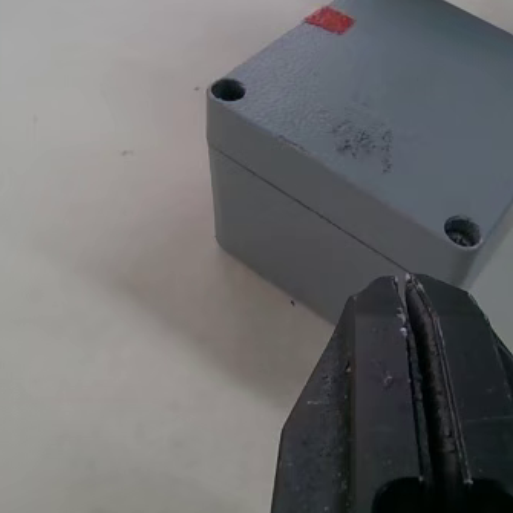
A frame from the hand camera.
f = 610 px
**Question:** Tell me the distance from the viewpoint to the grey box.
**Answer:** approximately 135 millimetres

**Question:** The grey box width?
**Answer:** approximately 73 millimetres

